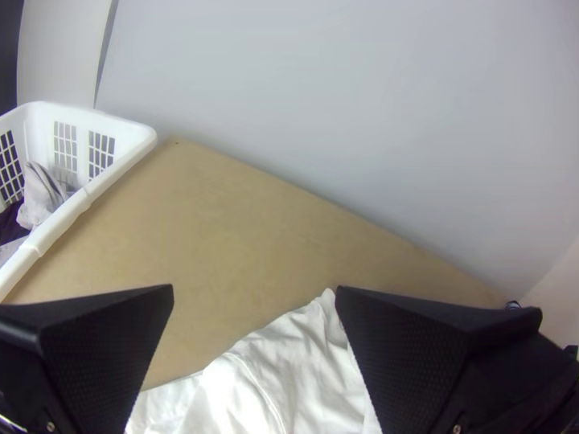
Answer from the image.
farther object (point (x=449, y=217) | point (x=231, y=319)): Point (x=449, y=217)
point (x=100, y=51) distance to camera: 58.1 centimeters
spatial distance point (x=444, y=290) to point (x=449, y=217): 30.5 centimeters
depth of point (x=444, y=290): 52.1 centimeters
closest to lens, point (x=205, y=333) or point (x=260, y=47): Point (x=205, y=333)
